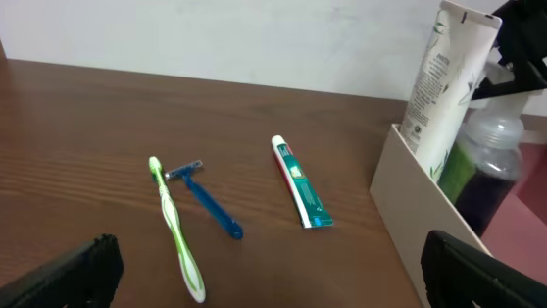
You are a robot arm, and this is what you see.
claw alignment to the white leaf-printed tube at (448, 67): Right 15.0 cm / up 0.9 cm.
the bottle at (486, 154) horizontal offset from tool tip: Right 19.0 cm.
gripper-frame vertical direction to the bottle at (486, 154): Down.
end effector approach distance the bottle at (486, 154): 16.4 cm.
